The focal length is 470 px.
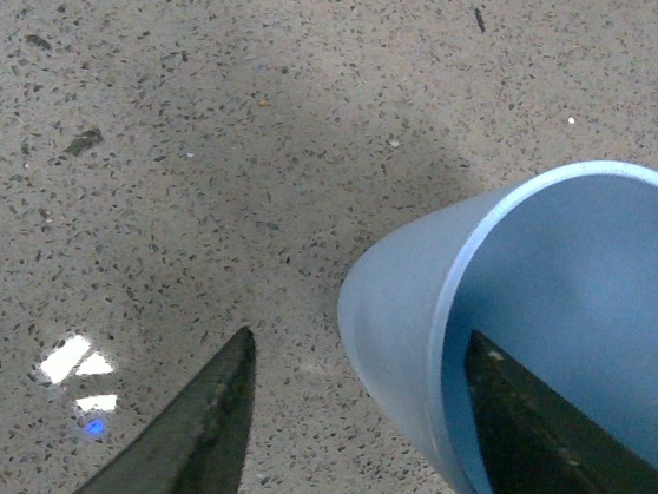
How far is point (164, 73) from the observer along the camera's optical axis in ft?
0.562

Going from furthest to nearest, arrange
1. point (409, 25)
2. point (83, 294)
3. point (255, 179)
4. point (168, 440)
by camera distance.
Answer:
point (409, 25) → point (255, 179) → point (83, 294) → point (168, 440)

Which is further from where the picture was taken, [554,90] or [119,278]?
[554,90]

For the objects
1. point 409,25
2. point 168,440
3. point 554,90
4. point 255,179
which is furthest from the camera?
point 554,90

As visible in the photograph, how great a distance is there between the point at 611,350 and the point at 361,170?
10.8 centimetres

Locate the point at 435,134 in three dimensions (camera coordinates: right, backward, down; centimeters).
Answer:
(4.6, -20.6, -4.8)

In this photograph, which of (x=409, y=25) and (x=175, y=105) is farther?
(x=409, y=25)

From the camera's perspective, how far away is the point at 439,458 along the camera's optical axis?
7.8cm

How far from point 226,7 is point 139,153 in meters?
0.067

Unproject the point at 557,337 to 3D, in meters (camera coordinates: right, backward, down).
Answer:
(0.071, -0.147, 0.028)

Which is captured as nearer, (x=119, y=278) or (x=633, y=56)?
(x=119, y=278)

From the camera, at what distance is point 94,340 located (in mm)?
155

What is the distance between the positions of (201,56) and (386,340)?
0.133 metres

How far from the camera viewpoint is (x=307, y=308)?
7.10 inches

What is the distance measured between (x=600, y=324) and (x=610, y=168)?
6.8 cm

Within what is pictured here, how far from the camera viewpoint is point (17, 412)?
146 millimetres

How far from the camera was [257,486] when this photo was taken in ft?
0.552

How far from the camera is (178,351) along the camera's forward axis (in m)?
0.164

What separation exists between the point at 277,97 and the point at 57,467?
0.152 metres

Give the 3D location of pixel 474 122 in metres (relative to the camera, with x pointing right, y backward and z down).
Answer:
(0.065, -0.214, -0.056)

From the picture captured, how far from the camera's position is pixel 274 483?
170 millimetres

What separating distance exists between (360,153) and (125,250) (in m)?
0.098

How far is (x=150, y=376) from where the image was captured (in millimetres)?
160
